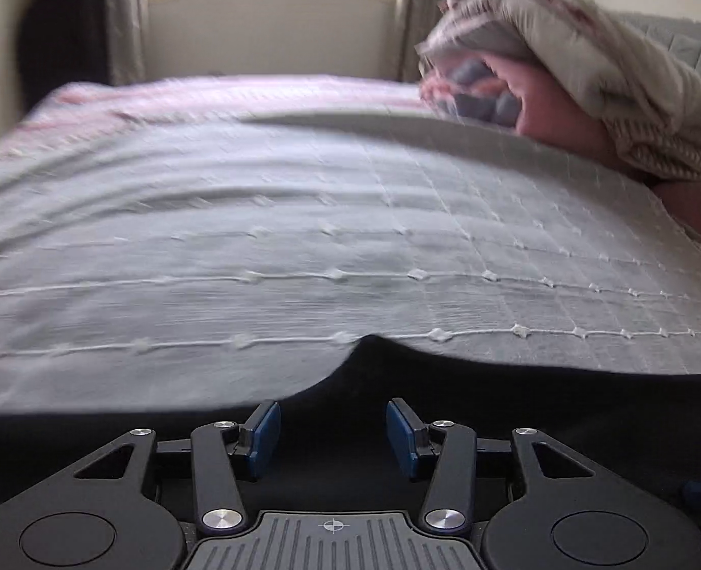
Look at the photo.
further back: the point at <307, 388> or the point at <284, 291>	The point at <284, 291>
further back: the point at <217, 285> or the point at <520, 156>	The point at <520, 156>
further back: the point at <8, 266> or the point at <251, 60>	The point at <251, 60>
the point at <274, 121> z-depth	675 millimetres
